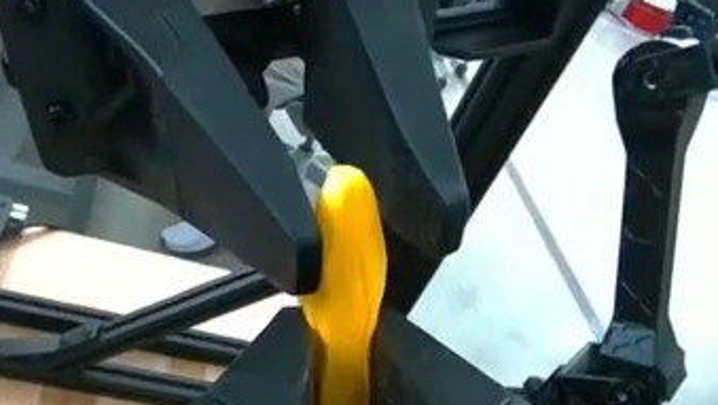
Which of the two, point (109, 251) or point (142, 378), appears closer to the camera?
point (142, 378)

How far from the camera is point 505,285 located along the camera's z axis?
8.798 feet

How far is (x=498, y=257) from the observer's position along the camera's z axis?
2.824 m

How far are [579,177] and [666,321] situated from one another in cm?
337.8

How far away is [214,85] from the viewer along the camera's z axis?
0.114m

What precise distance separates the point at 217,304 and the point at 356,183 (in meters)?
0.409

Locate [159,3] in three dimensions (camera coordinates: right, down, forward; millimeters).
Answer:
(-35, -35, 117)

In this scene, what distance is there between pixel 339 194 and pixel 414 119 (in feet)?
0.086

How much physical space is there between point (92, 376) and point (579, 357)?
16.85 inches

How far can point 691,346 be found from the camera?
2.855m

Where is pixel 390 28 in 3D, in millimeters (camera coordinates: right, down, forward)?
(5, -32, 130)

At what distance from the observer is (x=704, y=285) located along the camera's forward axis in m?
3.372

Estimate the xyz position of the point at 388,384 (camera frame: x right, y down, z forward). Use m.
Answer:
(0.004, 0.024, 0.090)

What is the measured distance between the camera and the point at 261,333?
9.3 cm

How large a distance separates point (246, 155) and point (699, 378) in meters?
2.951

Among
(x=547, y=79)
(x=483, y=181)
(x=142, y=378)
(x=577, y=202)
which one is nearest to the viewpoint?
(x=547, y=79)

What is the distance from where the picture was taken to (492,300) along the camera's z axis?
256.1 centimetres

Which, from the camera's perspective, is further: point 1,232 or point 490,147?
point 1,232

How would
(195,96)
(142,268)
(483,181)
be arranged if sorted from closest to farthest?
(195,96)
(483,181)
(142,268)

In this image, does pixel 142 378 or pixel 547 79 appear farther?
pixel 142 378

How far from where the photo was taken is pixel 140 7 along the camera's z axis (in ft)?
0.382

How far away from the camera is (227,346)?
0.611 meters

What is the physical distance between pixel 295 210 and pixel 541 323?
257.6 centimetres
